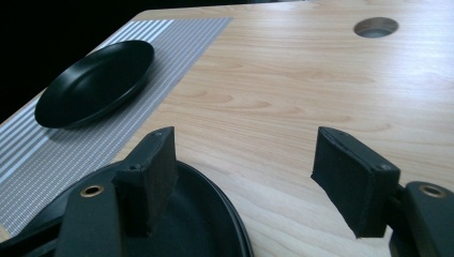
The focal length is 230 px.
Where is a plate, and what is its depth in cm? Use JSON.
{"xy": [103, 80], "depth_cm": 41.3}
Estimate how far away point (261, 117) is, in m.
0.259
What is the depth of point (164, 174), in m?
0.084
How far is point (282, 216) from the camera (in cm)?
18.6
